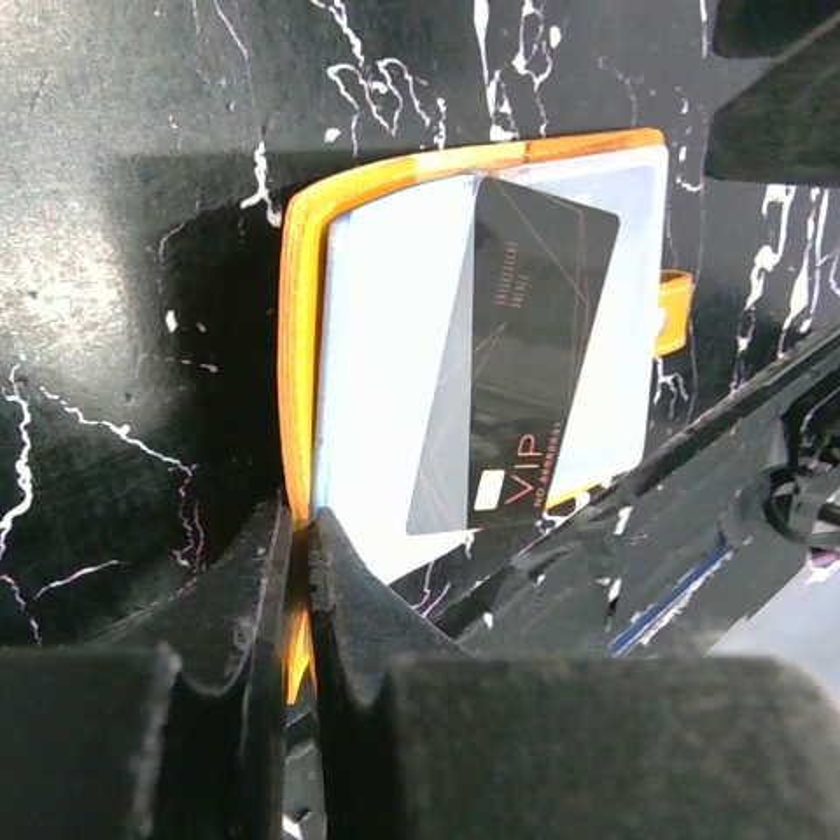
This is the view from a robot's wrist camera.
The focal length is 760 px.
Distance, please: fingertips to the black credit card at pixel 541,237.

~4 inches.

